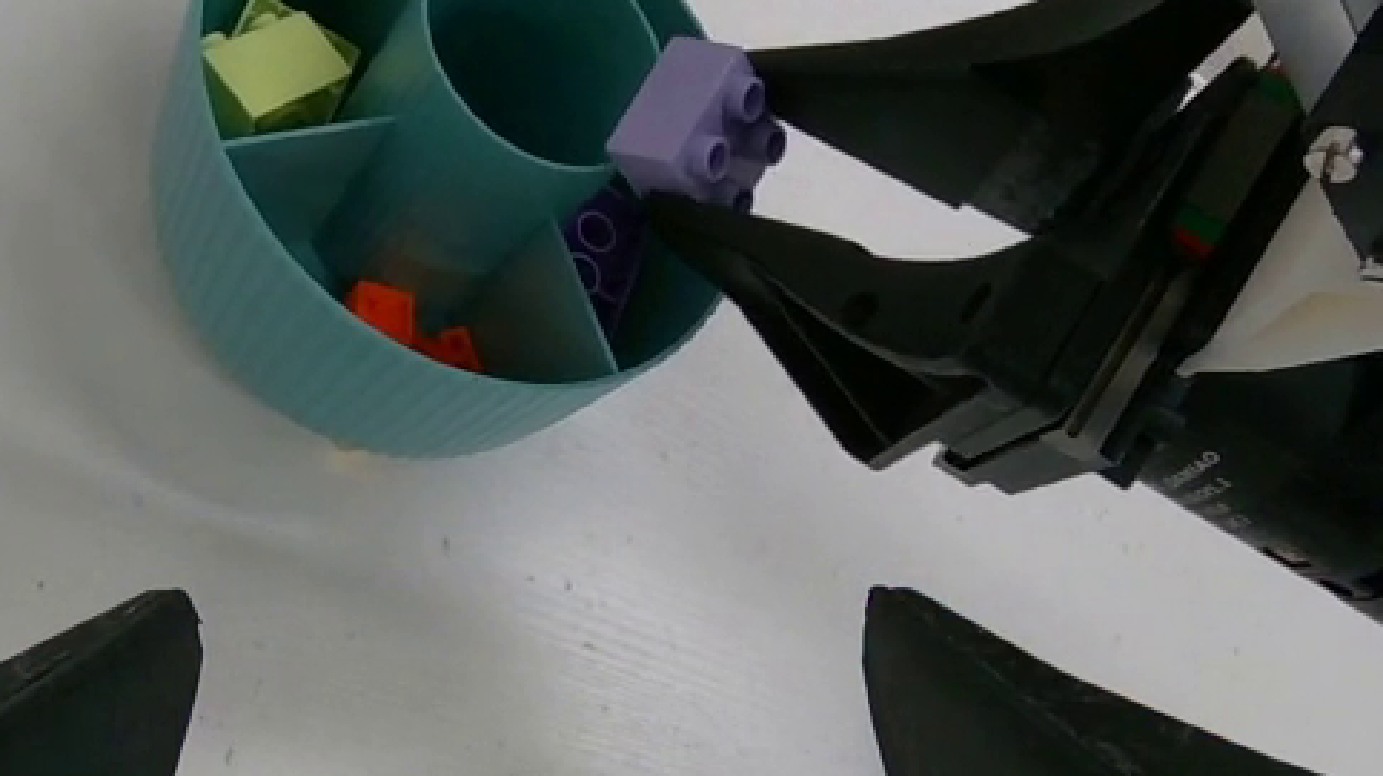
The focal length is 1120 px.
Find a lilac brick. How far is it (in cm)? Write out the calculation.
Pixel: (702, 138)
Endpoints: (668, 190), (748, 62)
Size in the image = √((748 − 668)² + (190 − 62)²) = 151 px
Actual size ≈ 3.3 cm
Depth = focal length × actual size ÷ size in the image = 1120 × 3.3 ÷ 151 = 24.5 cm
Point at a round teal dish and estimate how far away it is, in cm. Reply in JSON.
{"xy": [505, 15], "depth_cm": 28.2}
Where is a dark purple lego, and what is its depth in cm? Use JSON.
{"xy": [605, 230], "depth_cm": 33.9}
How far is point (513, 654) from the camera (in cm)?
34.5
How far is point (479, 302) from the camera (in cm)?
30.9
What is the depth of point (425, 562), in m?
0.34
